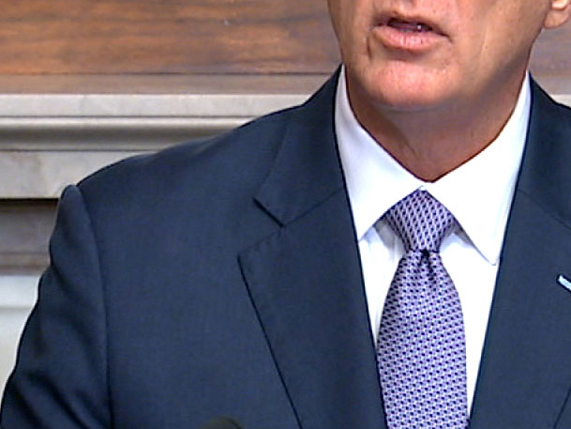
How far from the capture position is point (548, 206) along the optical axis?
3.88m

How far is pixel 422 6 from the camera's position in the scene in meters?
3.64

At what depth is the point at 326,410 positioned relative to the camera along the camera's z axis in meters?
3.66

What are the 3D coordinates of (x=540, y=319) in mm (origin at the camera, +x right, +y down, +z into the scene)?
(243, 100, 3739)

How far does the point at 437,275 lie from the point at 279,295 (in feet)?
0.50

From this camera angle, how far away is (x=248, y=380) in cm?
374

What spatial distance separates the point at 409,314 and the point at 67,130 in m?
1.66

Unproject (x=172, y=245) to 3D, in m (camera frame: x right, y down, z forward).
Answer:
(-0.11, 0.03, 3.81)

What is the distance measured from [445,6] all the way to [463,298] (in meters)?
0.33

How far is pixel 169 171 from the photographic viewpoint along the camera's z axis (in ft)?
12.9

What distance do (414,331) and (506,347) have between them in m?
0.09

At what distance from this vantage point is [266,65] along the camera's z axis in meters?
6.00

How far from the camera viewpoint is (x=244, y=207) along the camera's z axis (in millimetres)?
3887

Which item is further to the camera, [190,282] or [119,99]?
[119,99]

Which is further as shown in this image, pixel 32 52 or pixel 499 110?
pixel 32 52

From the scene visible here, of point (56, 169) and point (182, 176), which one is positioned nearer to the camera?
point (182, 176)

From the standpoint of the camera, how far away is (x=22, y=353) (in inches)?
149

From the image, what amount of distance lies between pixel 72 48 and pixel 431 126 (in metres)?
2.24

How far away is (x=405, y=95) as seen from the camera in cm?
365

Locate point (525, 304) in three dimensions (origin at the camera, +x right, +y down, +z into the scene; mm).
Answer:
(229, 86, 3743)

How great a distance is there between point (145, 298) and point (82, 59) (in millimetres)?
2274
